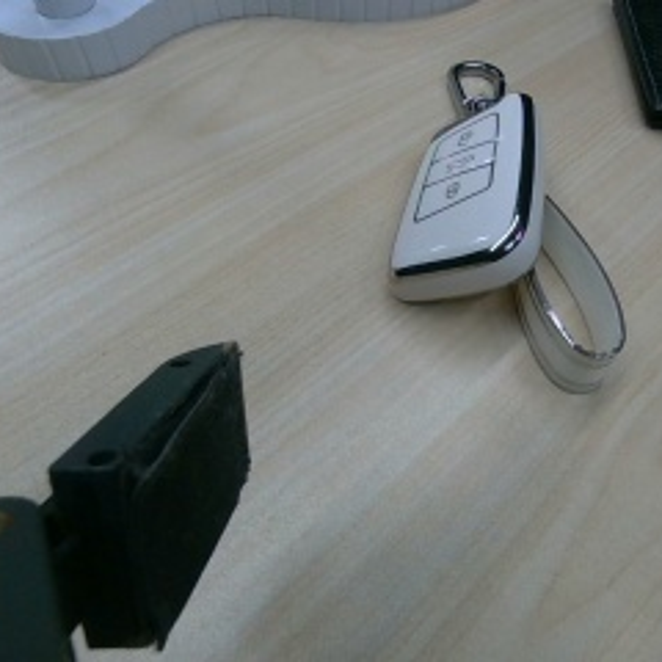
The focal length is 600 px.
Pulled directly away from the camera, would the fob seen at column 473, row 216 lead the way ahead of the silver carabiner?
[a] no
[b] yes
a
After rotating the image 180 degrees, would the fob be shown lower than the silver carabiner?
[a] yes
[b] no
b
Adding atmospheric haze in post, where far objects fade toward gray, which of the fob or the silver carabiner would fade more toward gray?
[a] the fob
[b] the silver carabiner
b
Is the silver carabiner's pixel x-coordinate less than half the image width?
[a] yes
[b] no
b
